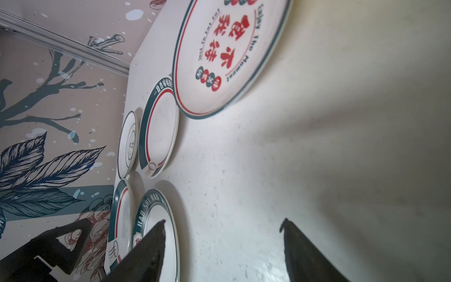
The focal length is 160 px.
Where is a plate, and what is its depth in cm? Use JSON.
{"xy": [160, 115], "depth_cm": 32.7}
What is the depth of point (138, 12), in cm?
46.5
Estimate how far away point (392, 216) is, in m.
0.082
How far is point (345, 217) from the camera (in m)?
0.096
